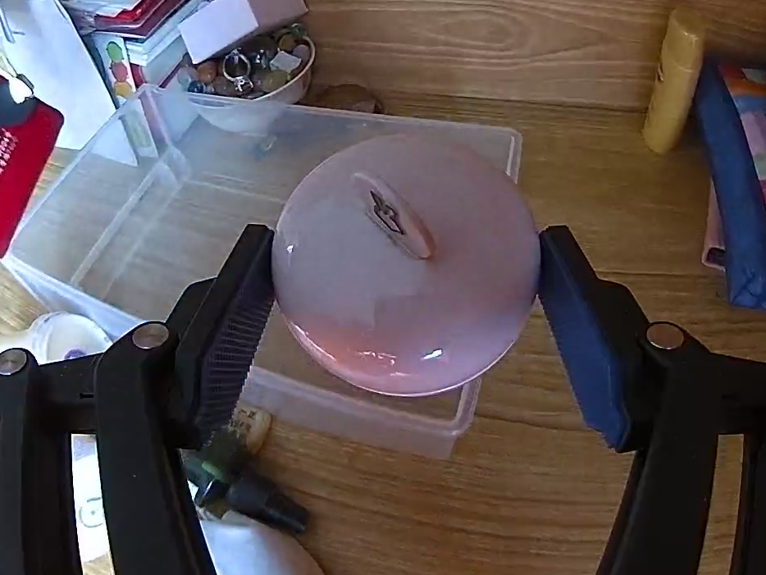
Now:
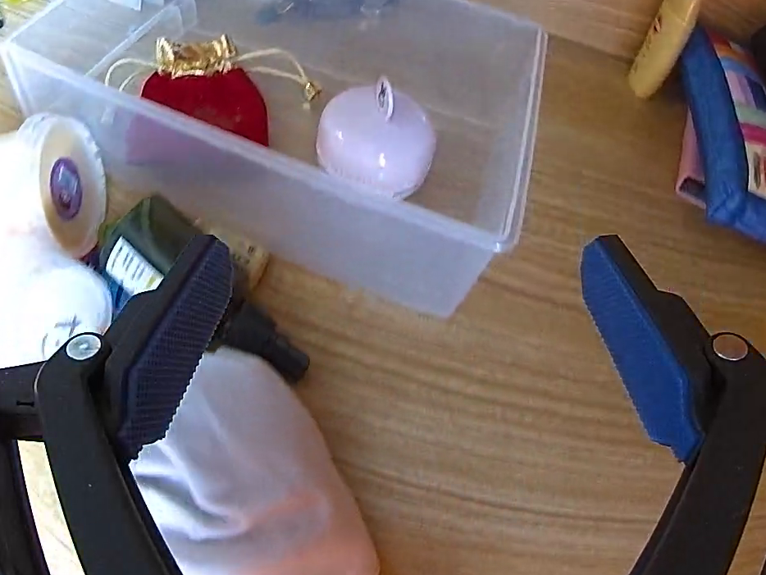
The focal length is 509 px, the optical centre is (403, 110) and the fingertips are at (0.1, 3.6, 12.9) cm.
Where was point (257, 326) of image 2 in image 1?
[257, 491]
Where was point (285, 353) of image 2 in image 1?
[285, 514]
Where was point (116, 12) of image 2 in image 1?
[117, 170]
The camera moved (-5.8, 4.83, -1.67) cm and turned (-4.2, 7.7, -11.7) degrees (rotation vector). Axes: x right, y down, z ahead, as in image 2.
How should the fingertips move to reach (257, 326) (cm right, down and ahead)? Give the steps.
Match in image 1: (257, 491)
Lens distortion: too large to triangulate
Estimated depth ≈ 17.8 cm
Right of the camera ≈ -5.6 cm
Down from the camera ≈ 8.3 cm
Offset = (right, down, depth) - fingertips = (-5.6, 8.3, 17.8) - (0.1, 3.6, 12.9) = (-5.7, 4.7, 4.9) cm
Between the fingers? no
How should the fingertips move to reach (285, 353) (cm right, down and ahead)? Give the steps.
Match in image 1: (285, 514)
Lens distortion: too large to triangulate
Estimated depth ≈ 17.9 cm
Right of the camera ≈ -4.6 cm
Down from the camera ≈ 9.5 cm
Offset = (right, down, depth) - fingertips = (-4.6, 9.5, 17.9) - (0.1, 3.6, 12.9) = (-4.7, 5.9, 5.0) cm
Between the fingers? no
